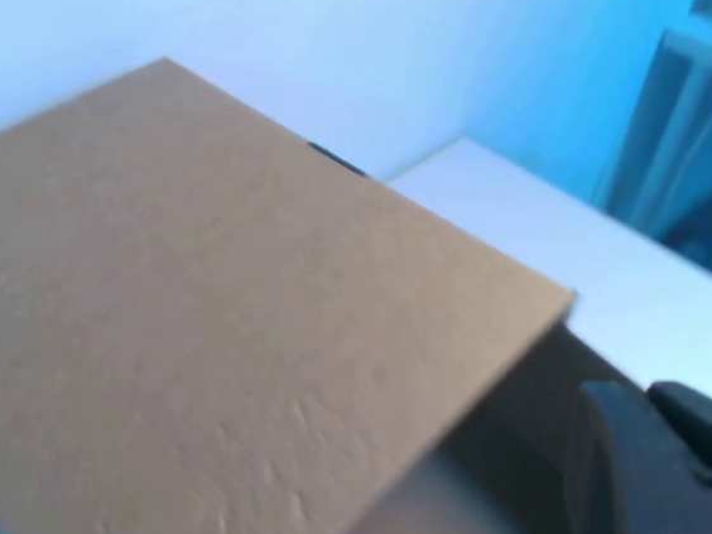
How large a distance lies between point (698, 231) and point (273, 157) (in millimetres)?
1483

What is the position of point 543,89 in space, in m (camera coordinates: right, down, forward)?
(0.249, -0.237, 1.032)

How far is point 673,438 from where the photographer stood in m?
0.10

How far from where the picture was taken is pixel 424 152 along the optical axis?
0.92 metres

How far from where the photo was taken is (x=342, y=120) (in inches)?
30.34

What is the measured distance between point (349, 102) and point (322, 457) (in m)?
0.49

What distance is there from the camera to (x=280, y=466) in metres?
0.34

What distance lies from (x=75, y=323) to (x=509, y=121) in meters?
0.75

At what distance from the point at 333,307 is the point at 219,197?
11.0 cm

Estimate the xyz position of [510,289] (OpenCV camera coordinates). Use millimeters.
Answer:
(84, 12, 420)

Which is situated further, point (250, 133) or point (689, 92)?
point (689, 92)

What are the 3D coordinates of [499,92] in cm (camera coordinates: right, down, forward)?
(17.7, -21.6, 95.8)

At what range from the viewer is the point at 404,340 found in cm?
39.2

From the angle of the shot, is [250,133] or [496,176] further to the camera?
[496,176]

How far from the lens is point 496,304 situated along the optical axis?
413 millimetres

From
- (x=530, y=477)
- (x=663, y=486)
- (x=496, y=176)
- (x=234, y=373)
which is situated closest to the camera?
(x=663, y=486)

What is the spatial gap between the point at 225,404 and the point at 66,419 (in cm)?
7.2

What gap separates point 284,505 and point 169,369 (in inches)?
3.61

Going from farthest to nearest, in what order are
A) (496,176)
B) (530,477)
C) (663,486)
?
(496,176) > (530,477) > (663,486)

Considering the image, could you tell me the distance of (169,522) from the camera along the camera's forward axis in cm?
31.9

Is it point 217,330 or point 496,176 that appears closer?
point 217,330

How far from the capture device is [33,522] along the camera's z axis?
31.6 cm

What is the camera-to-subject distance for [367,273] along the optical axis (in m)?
0.42
